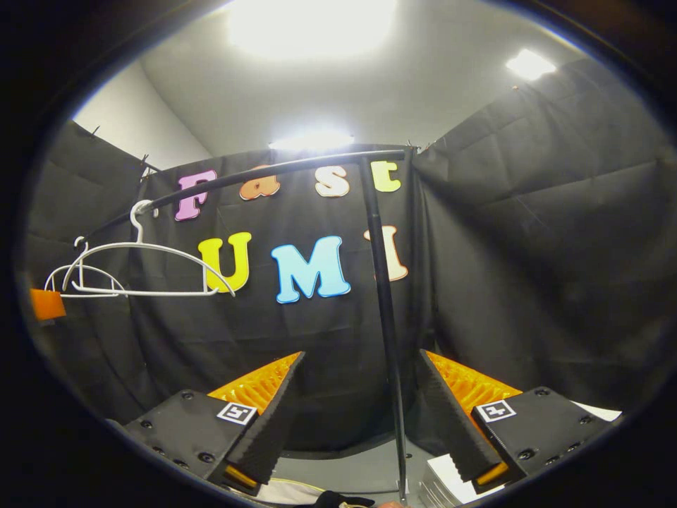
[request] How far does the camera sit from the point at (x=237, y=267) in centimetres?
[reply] Approx. 98.2 centimetres.
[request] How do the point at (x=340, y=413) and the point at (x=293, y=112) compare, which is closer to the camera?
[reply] The point at (x=340, y=413).
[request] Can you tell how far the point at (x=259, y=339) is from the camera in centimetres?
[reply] Approx. 90.0 centimetres.
